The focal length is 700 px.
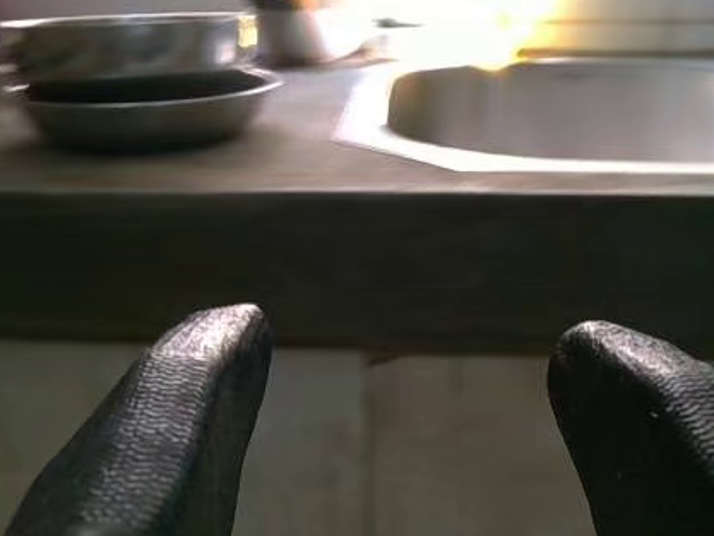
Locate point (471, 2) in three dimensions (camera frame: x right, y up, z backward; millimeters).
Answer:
(135, 313, -826)

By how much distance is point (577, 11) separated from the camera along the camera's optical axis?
82.3 centimetres

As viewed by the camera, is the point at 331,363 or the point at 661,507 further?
the point at 331,363

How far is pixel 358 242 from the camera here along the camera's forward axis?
324mm

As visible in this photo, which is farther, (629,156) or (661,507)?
(629,156)

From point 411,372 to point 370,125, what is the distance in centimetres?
16.8

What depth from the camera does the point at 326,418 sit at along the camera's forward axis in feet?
1.298

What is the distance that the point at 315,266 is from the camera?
331 millimetres

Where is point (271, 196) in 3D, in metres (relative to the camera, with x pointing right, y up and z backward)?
(-0.039, 0.033, -0.320)

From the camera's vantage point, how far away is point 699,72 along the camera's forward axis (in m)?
0.766

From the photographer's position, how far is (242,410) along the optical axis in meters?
0.084

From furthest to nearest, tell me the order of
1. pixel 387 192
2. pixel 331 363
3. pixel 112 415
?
1. pixel 331 363
2. pixel 387 192
3. pixel 112 415

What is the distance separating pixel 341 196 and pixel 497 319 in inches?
3.75

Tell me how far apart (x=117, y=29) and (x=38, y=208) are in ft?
0.338

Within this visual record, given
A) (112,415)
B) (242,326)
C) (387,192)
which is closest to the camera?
(112,415)

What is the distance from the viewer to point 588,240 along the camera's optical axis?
31.5 cm

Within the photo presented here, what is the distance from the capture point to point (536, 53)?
2.735 feet

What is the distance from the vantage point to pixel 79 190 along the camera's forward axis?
1.073ft

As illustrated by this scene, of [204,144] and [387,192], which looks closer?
[387,192]

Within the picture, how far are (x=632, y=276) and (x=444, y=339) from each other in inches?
3.64

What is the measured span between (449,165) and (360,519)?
22.3 cm

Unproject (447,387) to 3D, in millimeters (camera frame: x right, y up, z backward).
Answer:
(49, -65, -380)

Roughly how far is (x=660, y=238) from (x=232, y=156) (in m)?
0.222
